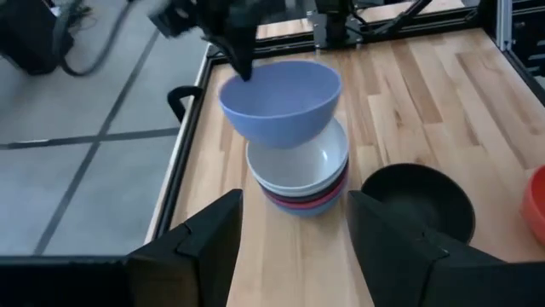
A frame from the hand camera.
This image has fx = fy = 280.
In this photo, the way the black round bowl near column 422, row 195 must go, left or right, to reach the blue bowl near column 278, row 106 is left.
For the red bowl near column 530, row 204 to get to the blue bowl near column 278, row 106, it must be dragged across the image to the left.
Gripper direction (vertical, image) to get away from the red bowl near column 530, row 204: up.
For the red bowl near column 530, row 204 to get to the white bowl near column 295, row 170, it must be dragged across the image to the left.
